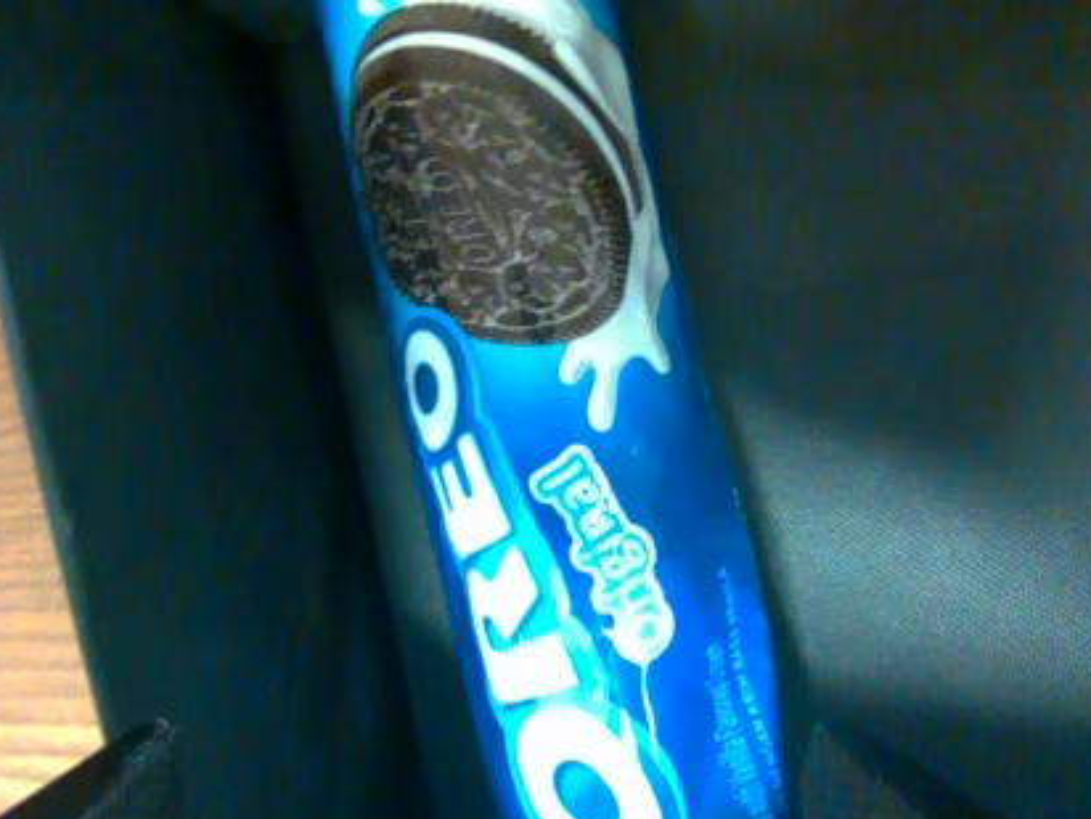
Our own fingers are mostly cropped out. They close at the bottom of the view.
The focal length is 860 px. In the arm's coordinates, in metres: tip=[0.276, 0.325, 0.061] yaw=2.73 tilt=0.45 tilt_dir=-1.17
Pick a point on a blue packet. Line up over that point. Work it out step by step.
Blue packet: at (565, 436)
Going straight down, the gripper lands at: (552, 696)
Offset right in the image ≈ 0.001 m
Offset up in the image ≈ 0.037 m
Image right, in the arm's axes = (cos(yaw), sin(yaw)) = (cos(2.73), sin(2.73)) = (-0.916, 0.400)
Image up, in the arm's axes = (-sin(yaw), cos(yaw)) = (-0.400, -0.916)
Move = offset right · image right + offset up · image up = 0.001 · (-0.916, 0.400) + 0.037 · (-0.400, -0.916) = (-0.016, -0.033) m
New position = tip + move = (0.276, 0.325) + (-0.016, -0.033) = (0.260, 0.292) m
Length of the move = √((-0.016)² + (-0.033)²) = 0.037 m
Lined up already (within 0.02 m)? 0.037 ≥ 0.02, so no
